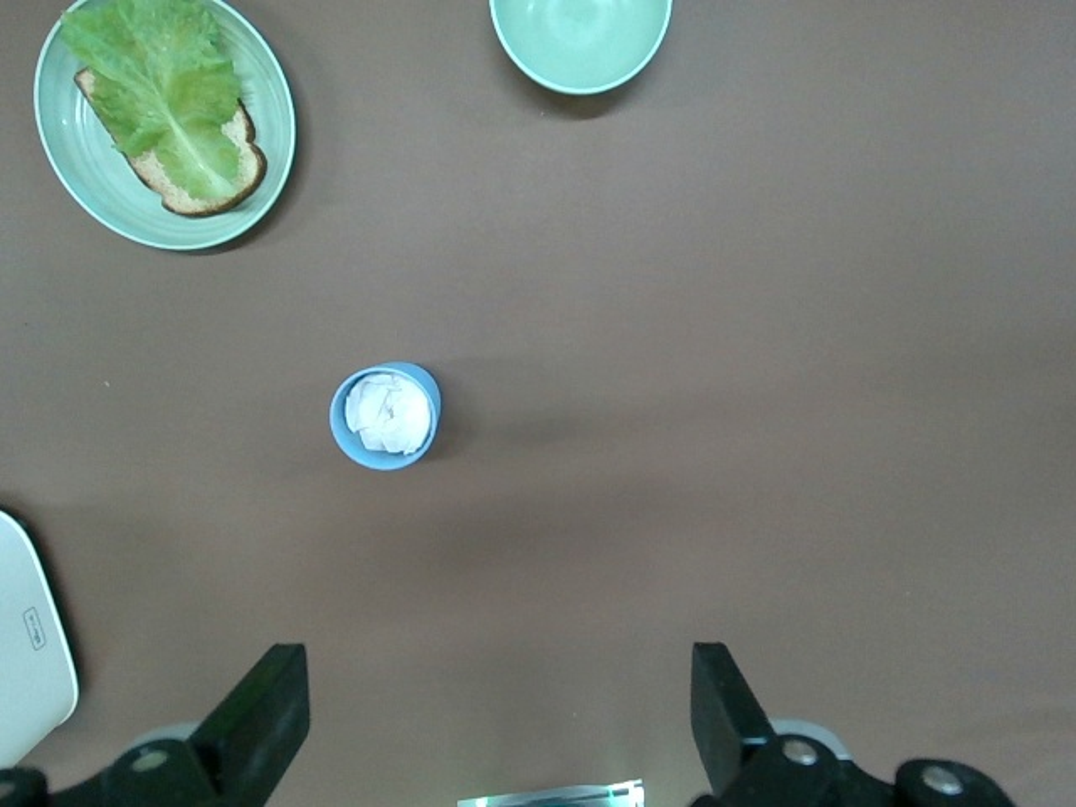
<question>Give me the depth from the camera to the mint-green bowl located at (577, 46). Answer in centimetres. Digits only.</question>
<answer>51.5</answer>
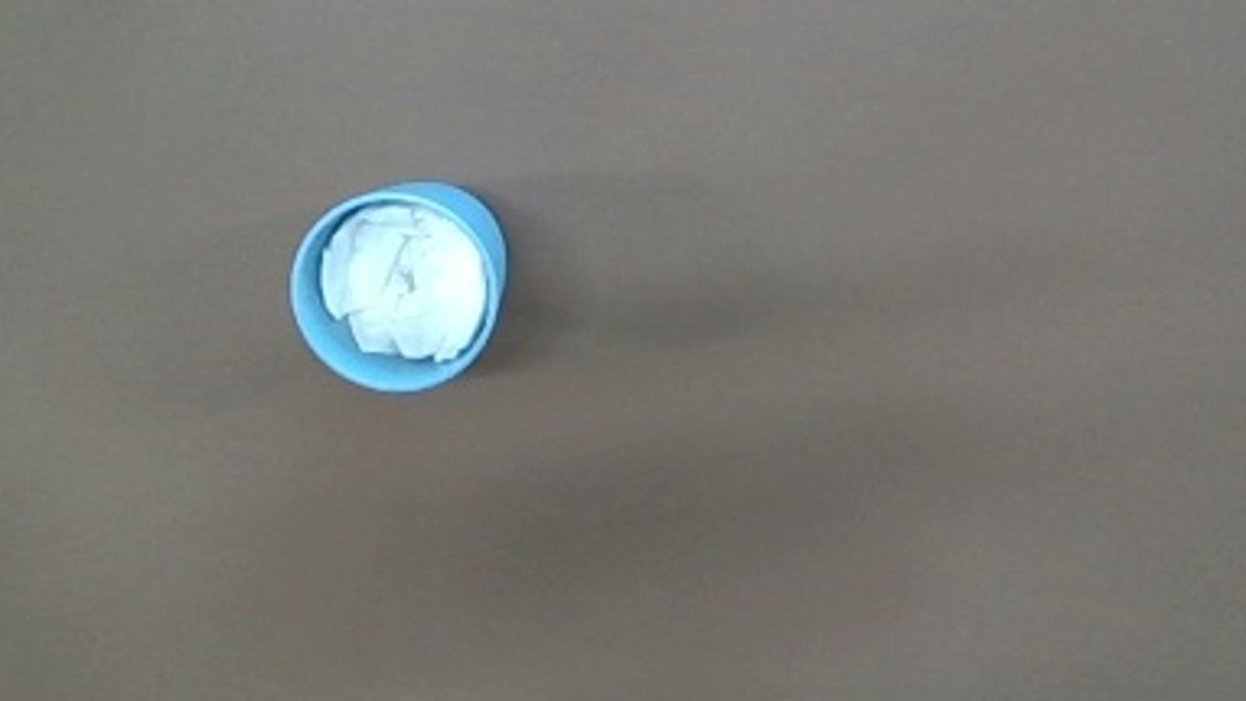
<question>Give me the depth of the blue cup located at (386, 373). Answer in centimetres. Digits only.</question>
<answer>50.0</answer>
